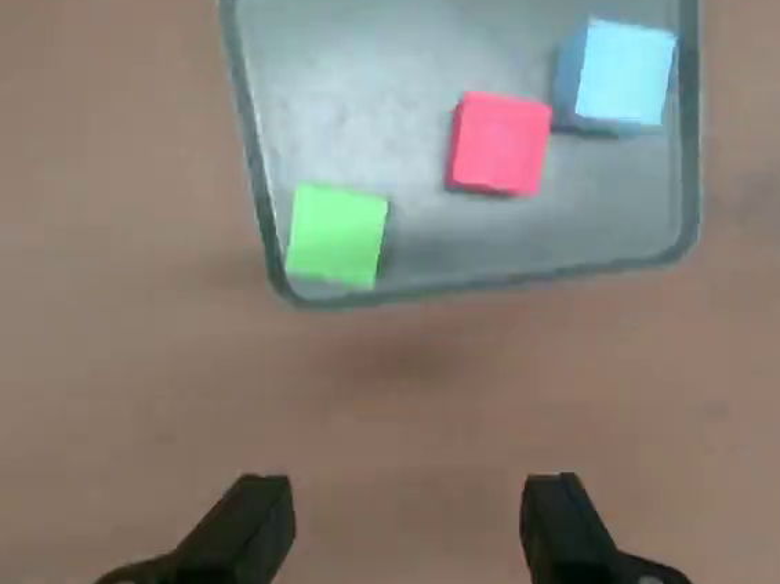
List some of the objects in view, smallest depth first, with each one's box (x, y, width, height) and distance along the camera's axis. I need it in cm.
1. blue cube: [554, 19, 122, 115], 35.5 cm
2. green cube: [286, 185, 103, 104], 35.6 cm
3. pink cube: [447, 93, 105, 102], 35.6 cm

